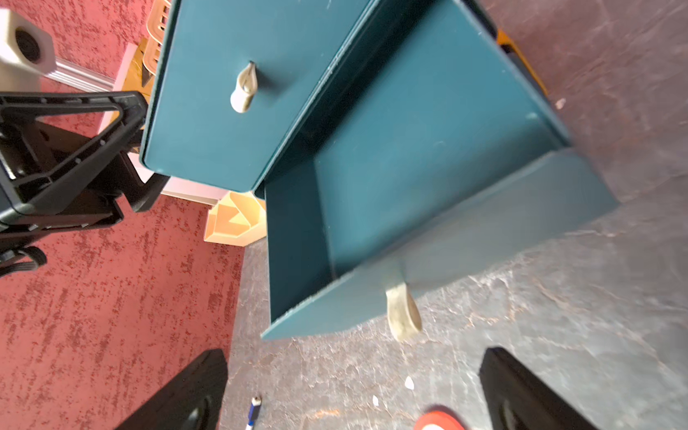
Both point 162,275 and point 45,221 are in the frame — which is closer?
point 45,221

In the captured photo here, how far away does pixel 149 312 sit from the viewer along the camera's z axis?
0.61 metres

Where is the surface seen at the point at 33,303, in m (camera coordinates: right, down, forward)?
(-0.554, 0.148, 0.507)

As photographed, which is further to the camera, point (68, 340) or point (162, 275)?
point (162, 275)

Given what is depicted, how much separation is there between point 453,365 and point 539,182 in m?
0.19

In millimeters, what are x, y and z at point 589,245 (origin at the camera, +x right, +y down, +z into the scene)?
(151, 17, 168)

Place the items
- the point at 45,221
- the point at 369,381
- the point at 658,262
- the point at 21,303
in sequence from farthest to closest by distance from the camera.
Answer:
the point at 21,303 > the point at 369,381 > the point at 45,221 > the point at 658,262

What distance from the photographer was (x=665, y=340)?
5.42 inches

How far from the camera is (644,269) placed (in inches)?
5.81

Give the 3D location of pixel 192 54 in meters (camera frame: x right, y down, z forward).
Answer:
(-0.074, -0.073, 0.135)

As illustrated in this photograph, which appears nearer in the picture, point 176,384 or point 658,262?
point 176,384

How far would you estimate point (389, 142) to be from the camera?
0.20m

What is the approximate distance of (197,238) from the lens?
0.69m

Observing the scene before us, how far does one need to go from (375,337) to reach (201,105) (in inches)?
9.82

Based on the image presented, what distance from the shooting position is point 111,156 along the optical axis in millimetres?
171

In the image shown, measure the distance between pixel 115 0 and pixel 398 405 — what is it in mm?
702

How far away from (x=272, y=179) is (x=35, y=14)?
2.084 ft

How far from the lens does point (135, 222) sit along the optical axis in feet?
2.04

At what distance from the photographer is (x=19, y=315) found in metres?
0.49

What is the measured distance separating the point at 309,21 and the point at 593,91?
0.624ft

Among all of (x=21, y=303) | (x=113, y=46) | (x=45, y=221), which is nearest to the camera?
(x=45, y=221)

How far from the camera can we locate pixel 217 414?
0.314 ft

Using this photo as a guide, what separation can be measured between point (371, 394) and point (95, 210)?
0.914 ft
